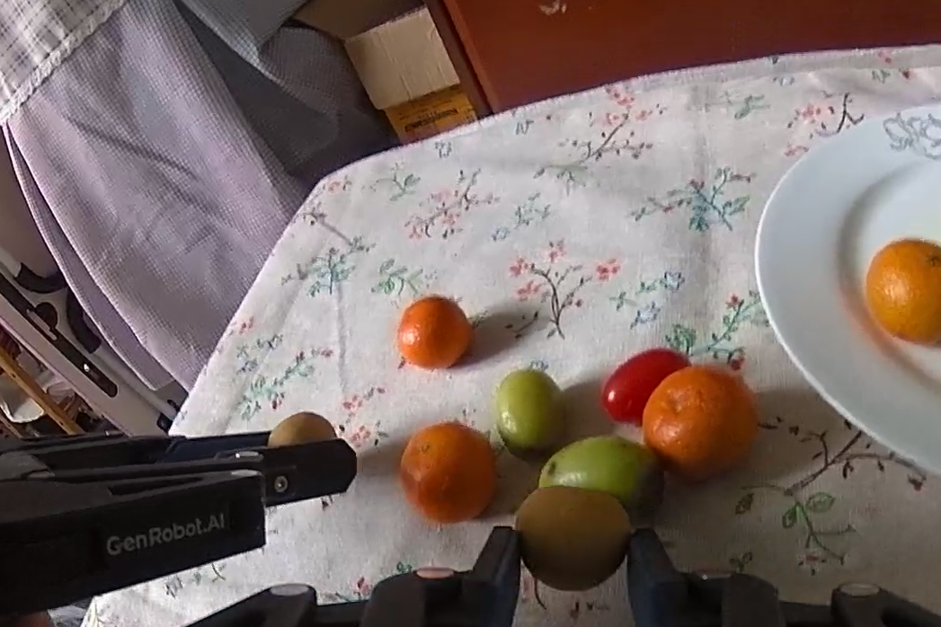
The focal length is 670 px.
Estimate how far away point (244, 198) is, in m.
0.510
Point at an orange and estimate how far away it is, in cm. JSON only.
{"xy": [916, 287], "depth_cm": 18.3}
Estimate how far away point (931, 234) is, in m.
0.223
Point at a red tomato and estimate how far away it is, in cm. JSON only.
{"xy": [631, 384], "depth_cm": 21.1}
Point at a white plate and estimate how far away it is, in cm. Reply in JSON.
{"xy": [865, 189], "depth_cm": 24.4}
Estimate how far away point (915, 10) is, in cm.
28.0
